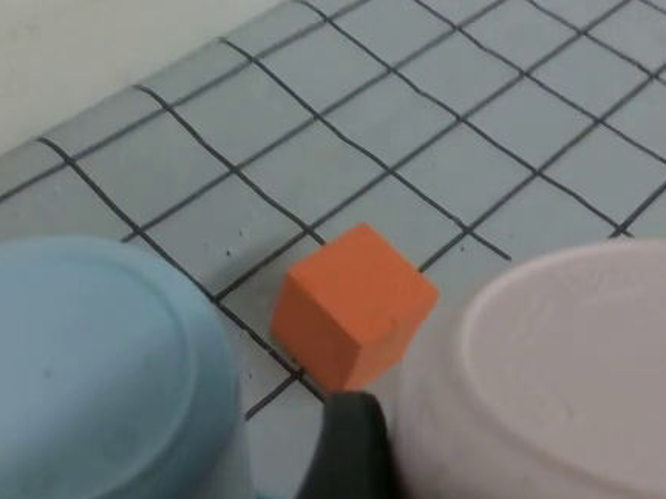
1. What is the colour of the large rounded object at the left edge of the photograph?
Light blue
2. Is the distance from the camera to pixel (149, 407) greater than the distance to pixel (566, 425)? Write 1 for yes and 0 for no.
1
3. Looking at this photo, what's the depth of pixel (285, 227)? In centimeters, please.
44.9
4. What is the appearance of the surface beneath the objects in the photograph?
Grey with a grid of dark lines
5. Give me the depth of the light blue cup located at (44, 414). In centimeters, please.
15.5
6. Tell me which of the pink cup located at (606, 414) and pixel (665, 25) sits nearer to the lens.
pink cup located at (606, 414)
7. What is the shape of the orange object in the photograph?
The orange object is shaped like a cube.
